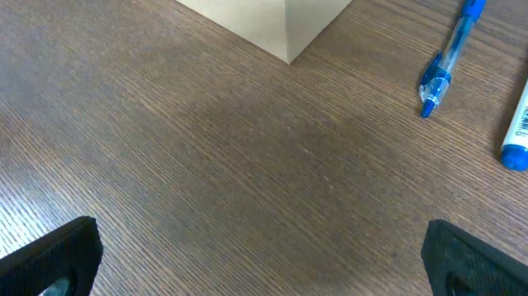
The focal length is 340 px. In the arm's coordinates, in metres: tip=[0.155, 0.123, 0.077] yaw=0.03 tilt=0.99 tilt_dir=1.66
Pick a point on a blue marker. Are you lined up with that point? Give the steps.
Blue marker: pixel (522, 142)
Spot straight below the gripper: (280, 271)
Offset right in the picture ≈ 0.131 m
Offset up in the picture ≈ 0.059 m
Picture right, in the arm's axes = (cos(yaw), sin(yaw)) = (cos(0.03), sin(0.03)) = (1.000, 0.030)
Picture up, in the arm's axes = (-sin(yaw), cos(yaw)) = (-0.030, 1.000)
Move = offset right * picture right + offset up * picture up = 0.131 * (1.000, 0.030) + 0.059 * (-0.030, 1.000) = (0.129, 0.063) m
Target = tip + move = (0.155, 0.123) + (0.129, 0.063) = (0.284, 0.186) m
Length of the move = sqrt(0.129^2 + 0.063^2) = 0.144 m
Lined up (within 0.02 m)? 0.144 >= 0.02, so no
